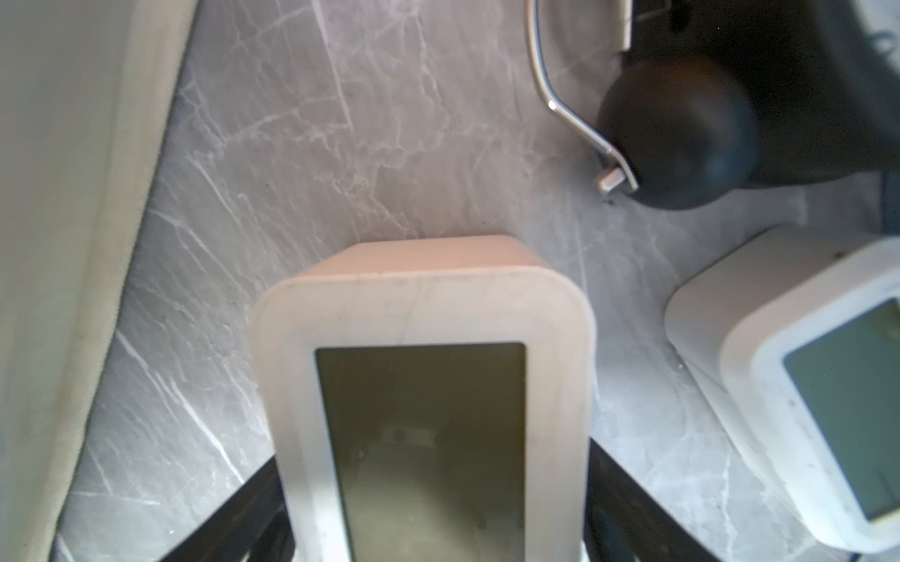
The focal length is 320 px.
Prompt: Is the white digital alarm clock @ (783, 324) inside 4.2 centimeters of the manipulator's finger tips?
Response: Nope

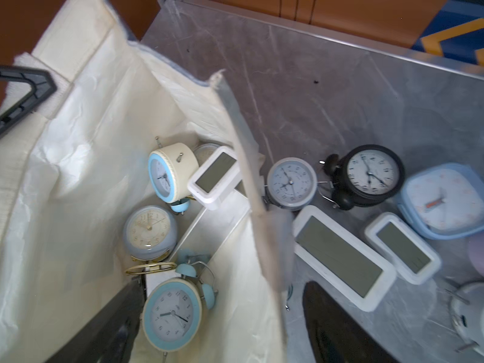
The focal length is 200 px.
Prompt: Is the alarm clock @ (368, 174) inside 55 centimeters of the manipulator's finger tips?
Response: Yep

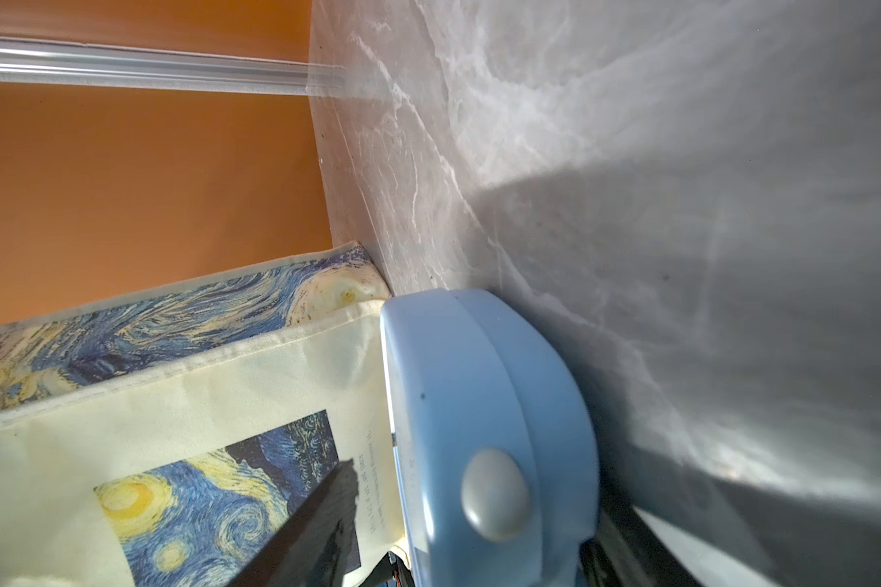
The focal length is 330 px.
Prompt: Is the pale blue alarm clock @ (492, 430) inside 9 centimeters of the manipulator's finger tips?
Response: Yep

